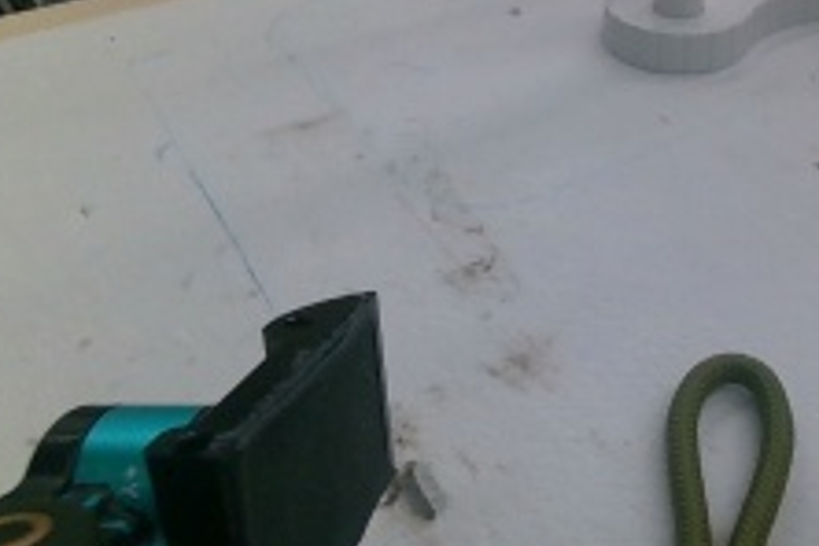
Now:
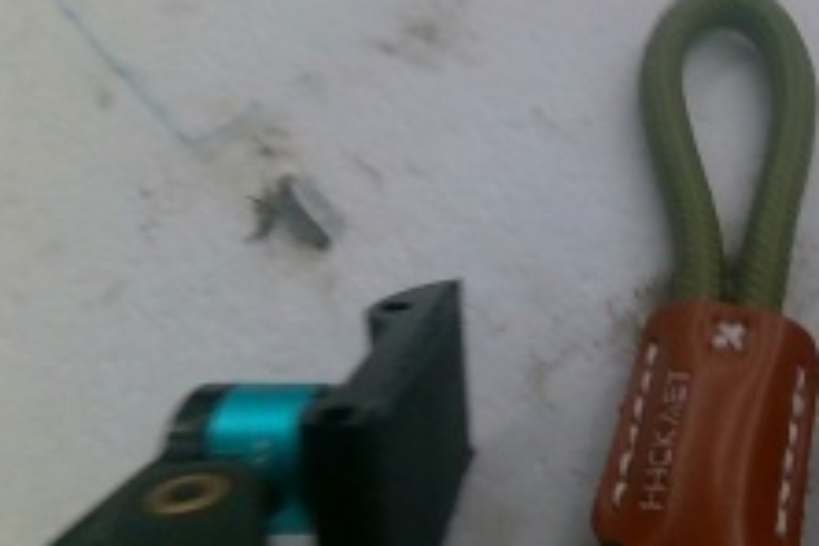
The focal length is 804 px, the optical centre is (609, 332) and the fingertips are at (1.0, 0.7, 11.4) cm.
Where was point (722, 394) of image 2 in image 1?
out of view
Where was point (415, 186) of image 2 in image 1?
[499, 479]
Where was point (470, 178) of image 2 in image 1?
[539, 478]
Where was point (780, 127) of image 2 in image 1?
[764, 461]
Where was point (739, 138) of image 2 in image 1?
[736, 467]
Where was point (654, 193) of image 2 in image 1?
[668, 504]
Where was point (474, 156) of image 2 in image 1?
[544, 461]
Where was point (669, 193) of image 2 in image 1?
[678, 505]
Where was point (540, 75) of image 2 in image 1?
[598, 404]
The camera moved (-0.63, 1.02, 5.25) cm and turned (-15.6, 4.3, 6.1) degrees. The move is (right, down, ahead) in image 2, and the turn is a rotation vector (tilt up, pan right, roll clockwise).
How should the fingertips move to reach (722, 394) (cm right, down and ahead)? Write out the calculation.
In image 1: out of view, so can't triangulate
Depth ≈ 10.0 cm
Right of the camera = (x - centre x) · depth / focal length = (722 - 609) · 10.0 / 804 = 1.4 cm
Down from the camera = (y - centre y) · depth / focal length = (394 - 332) · 10.0 / 804 = 0.8 cm
Offset = (right, down, depth) - fingertips = (1.4, 0.8, 10.0) - (1.0, 0.7, 11.4) = (0.4, 0.1, -1.4) cm
Between the fingers? yes
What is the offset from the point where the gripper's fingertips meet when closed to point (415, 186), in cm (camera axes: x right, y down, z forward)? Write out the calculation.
In image 1: (499, 479)
Lens distortion: small
Corrected for the turn = (499, 479) rotated by (15.6, -4.3, -6.1) degrees = (443, 273)
Parallax in y = 273 - 186 = 87 px
Pixels from centre = 273 - 332 = -59 px
Depth = (focal length · move down - pixels from centre · move ahead) / parallax = (804 · 1.02 - (-59) · 5.25) / 87 = (820.08 - (-309.75)) / 87 = 1129.83 / 87 = 13.0 cm
Right of the camera = (x - centre x) · depth / focal length = (415 - 609) · 13.0 / 804 = -3.1 cm
Down from the camera = (y - centre y) · depth / focal length = (186 - 332) · 13.0 / 804 = -2.4 cm
Offset = (right, down, depth) - fingertips = (-3.1, -2.4, 13.0) - (1.0, 0.7, 11.4) = (-4.1, -3.1, 1.6) cm
Between the fingers? no
